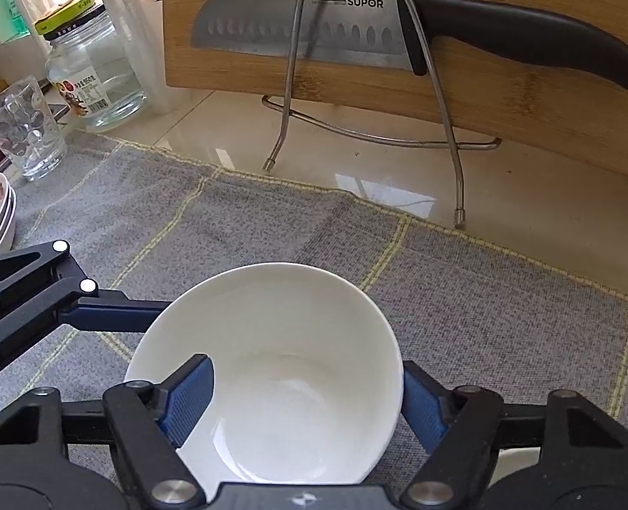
spatial distance pixel (419, 360) to pixel (530, 419) (centimeters):
12.5
pixel (314, 318) compared to pixel (259, 149), nearer:
pixel (314, 318)
pixel (164, 160) depth value (centimeters):
35.4
pixel (318, 44) depth estimate (centimeters):
24.6
pixel (144, 11) depth estimate (centimeters):
34.8
pixel (530, 419) vs pixel (419, 360) nearer:
pixel (530, 419)
direct distance pixel (164, 160)–pixel (144, 11) (centimeters):
15.7
